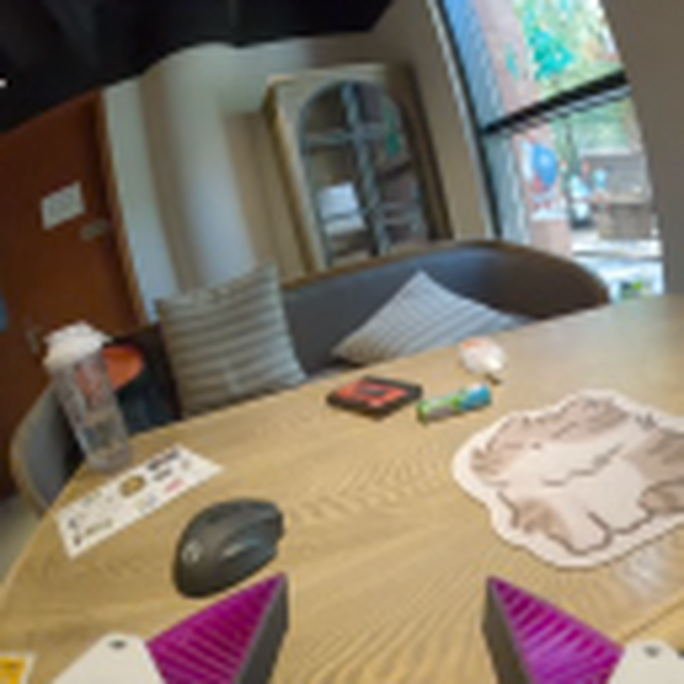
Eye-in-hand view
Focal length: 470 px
Question: what depth is the red card at (371, 392) at
No need to be exact.
Answer: roughly 25 inches

Question: From the camera's point of view, is the cabinet at (350, 173) more than 75 inches away?
Answer: yes

Question: How much further away from here is the dark grey mouse at (227, 537) than the spot at pixel (179, 659)? No need to be exact.
Answer: roughly 10 inches

Question: Give the 3D distance separating the round wooden table at (376, 569) and the dark grey mouse at (227, 537). No need to be exact.
Answer: roughly 5 inches

